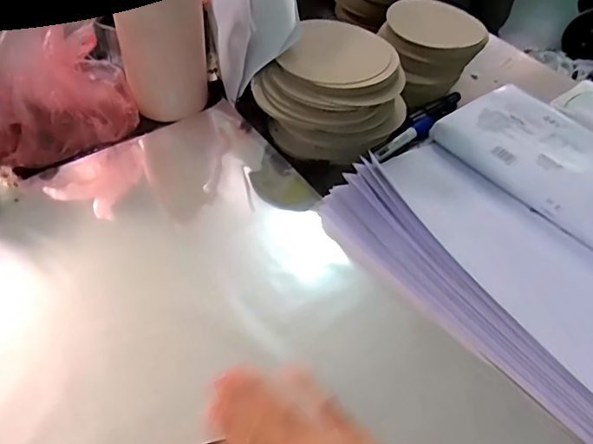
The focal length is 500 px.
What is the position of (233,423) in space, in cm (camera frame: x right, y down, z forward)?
(-4.1, 13.3, 33.0)

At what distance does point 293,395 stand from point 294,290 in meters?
0.174

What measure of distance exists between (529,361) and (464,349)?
5.5 centimetres

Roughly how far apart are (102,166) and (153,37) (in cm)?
16.5

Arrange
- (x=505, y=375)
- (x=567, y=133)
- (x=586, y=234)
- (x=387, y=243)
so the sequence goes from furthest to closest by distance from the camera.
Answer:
(x=567, y=133) → (x=586, y=234) → (x=387, y=243) → (x=505, y=375)

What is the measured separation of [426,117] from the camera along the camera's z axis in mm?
669

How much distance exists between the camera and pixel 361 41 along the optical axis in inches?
23.97

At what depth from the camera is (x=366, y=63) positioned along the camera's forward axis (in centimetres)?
57.7

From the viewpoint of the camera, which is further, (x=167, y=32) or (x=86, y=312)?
(x=167, y=32)

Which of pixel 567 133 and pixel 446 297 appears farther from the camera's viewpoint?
pixel 567 133

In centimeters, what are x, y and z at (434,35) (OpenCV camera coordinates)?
(19.0, -25.6, 69.1)

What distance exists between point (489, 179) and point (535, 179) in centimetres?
4.9

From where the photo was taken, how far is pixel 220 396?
33.7cm

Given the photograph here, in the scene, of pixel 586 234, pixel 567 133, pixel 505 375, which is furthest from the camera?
pixel 567 133

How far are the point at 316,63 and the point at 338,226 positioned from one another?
7.58 inches

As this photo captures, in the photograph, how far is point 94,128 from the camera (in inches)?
22.85

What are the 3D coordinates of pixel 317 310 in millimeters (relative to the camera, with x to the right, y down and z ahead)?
(21, 88, 502)

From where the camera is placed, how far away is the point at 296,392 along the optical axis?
0.340 meters

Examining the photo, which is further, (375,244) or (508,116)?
(508,116)

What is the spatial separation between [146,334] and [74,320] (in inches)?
2.58

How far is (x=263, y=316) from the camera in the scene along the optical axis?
0.494 metres

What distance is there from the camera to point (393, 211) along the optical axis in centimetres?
49.9

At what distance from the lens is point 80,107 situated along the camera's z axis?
0.566 metres
